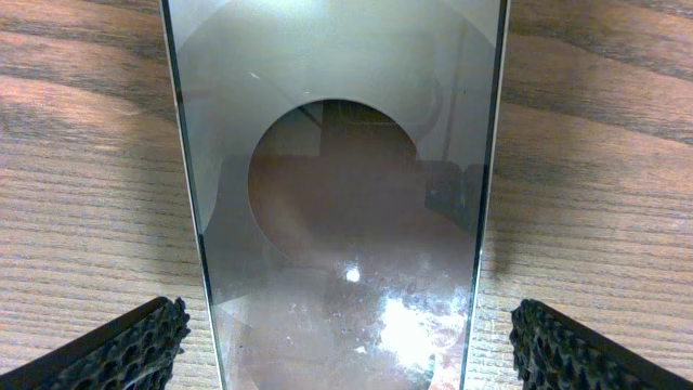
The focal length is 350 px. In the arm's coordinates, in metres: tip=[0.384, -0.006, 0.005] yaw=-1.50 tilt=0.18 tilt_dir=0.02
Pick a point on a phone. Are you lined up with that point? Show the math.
Phone: at (341, 217)
Where the gripper would land: (345, 305)
Error right in the image ~ -0.001 m
Error up in the image ~ 0.026 m
Image right, in the arm's axes = (cos(yaw), sin(yaw)) = (cos(-1.50), sin(-1.50)) = (0.071, -0.997)
Image up, in the arm's axes = (-sin(yaw), cos(yaw)) = (0.997, 0.071)
Move = error right * image right + error up * image up = -0.001 * (0.071, -0.997) + 0.026 * (0.997, 0.071) = (0.026, 0.003) m
Target = tip + move = (0.384, -0.006) + (0.026, 0.003) = (0.410, -0.003) m
Distance to move = sqrt(0.026**2 + 0.003**2) = 0.026 m
Lined up (within 0.02 m)? 0.026 >= 0.02, so no
